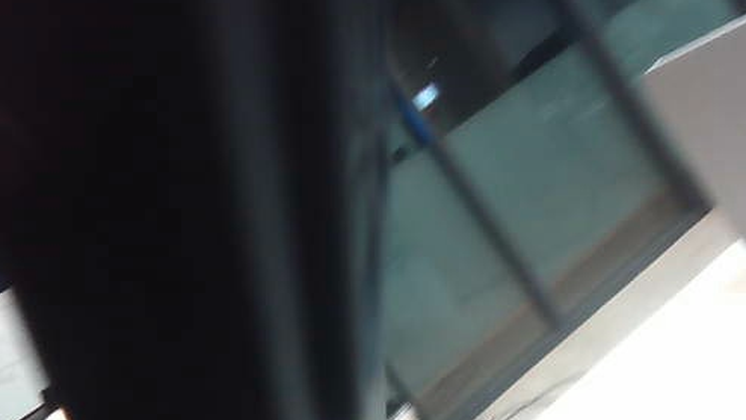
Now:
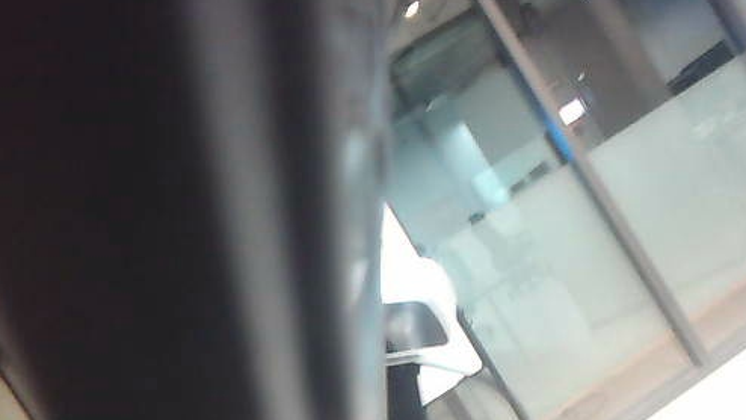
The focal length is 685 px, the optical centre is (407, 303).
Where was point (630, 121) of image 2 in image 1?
[481, 106]
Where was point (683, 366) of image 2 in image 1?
[543, 331]
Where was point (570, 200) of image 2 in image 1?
[431, 182]
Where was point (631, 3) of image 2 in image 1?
out of view
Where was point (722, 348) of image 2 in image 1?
[576, 311]
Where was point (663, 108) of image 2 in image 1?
[509, 93]
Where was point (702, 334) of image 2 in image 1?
[558, 299]
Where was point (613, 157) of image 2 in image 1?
[468, 140]
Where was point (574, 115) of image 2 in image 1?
[426, 102]
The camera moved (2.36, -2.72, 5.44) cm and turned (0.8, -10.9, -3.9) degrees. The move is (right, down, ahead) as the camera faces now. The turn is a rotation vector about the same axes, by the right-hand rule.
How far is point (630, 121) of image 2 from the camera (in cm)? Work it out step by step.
Match in image 1: (481, 106)
Lens distortion: small
Corrected for the turn = (481, 106) rotated by (-0.8, 10.9, 3.9) degrees = (630, 119)
Shift in y = 119 - 121 = -2 px, too small to triangulate
Depth ≈ 336.0 cm
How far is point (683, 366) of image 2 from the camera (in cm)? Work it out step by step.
Match in image 1: (543, 331)
Lens distortion: small
Corrected for the turn = (543, 331) rotated by (-0.8, 10.9, 3.9) degrees = (683, 357)
Shift in y = 357 - 366 = -9 px, too small to triangulate
Depth ≈ 327.0 cm
